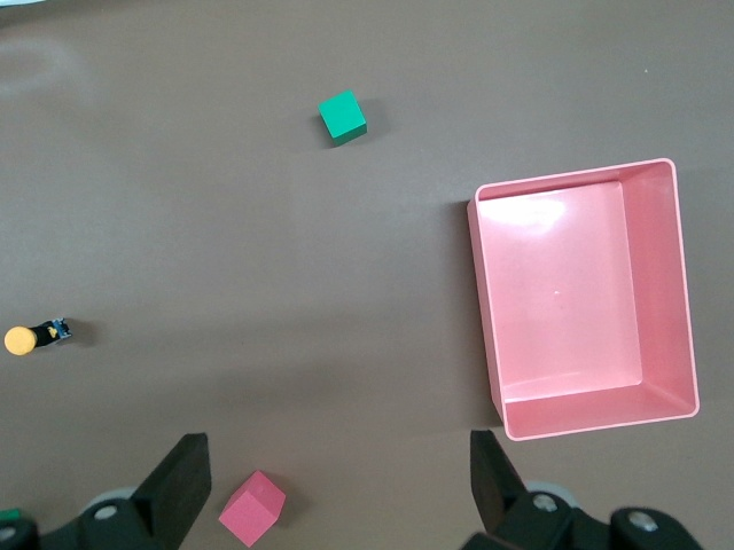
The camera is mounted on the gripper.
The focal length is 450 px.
Q1. How far away does the surface at (197, 37) sit from the point where this was shot in centimetres? Digits only.
A1. 62.0

Q2. Report the depth value at the surface at (604, 309). [centimetres] Digits only.
A2. 63.5

Q3. depth of the surface at (688, 427)
[centimetres] Digits only.
A3. 64.4

